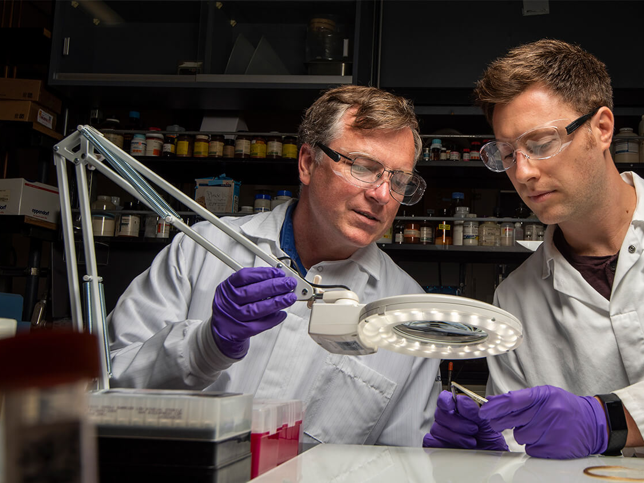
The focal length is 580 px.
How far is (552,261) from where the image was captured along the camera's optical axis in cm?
149

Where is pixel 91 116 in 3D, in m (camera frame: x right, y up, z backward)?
(-1.33, 0.72, -3.41)

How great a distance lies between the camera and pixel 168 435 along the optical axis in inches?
25.4

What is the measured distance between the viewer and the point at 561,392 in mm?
1000

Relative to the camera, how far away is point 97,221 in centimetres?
314

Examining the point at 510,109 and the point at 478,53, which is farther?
the point at 478,53

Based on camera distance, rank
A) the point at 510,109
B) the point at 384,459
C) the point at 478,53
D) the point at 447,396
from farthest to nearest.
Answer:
the point at 478,53, the point at 510,109, the point at 447,396, the point at 384,459

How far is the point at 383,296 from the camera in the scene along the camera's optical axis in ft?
5.31

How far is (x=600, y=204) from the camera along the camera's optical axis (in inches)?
54.6

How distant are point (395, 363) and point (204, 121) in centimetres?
223

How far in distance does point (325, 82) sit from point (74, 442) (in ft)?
9.31

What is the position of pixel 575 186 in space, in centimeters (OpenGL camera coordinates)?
(60, 13, -134)

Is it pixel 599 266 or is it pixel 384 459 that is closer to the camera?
pixel 384 459

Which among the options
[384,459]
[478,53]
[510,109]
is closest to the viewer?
[384,459]

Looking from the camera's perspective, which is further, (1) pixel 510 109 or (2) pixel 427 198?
(2) pixel 427 198

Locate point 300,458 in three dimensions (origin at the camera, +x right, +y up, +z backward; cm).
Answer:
(-3, -33, -89)

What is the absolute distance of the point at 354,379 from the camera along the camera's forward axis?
150 centimetres

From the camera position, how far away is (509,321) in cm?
75

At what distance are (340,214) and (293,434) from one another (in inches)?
30.3

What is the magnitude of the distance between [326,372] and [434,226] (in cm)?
170

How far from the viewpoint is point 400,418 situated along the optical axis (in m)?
1.52

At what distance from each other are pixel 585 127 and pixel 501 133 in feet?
0.66

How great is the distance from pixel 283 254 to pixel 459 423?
20.0 inches
